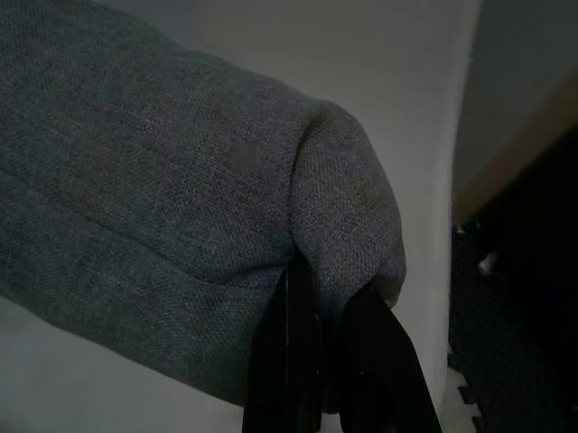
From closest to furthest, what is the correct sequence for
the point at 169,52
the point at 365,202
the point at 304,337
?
the point at 304,337 → the point at 365,202 → the point at 169,52

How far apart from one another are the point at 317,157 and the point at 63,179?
71 millimetres

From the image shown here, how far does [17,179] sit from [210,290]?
6.5 cm

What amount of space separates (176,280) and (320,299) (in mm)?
39

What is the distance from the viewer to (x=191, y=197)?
9.8cm

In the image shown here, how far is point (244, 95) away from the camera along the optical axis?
4.18 inches

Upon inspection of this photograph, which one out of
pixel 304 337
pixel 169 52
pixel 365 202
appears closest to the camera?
pixel 304 337

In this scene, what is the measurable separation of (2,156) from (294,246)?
8.8 cm

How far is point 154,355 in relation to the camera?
9.9 centimetres

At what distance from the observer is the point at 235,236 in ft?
0.314

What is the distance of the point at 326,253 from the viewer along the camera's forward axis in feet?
0.284

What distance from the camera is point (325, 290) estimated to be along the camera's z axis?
8.4 cm

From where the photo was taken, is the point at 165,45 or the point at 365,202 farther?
the point at 165,45

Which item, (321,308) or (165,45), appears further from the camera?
(165,45)

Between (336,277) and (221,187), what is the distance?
3.9cm

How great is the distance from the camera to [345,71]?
1.164ft

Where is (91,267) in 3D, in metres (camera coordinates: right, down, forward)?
(-0.054, 0.015, 0.099)

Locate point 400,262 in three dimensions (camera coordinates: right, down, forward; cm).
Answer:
(2.9, 1.3, 9.6)

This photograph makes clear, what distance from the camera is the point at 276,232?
0.313 ft

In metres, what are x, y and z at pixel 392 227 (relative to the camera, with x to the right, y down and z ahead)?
(0.027, 0.004, 0.093)

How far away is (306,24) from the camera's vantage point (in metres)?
0.352
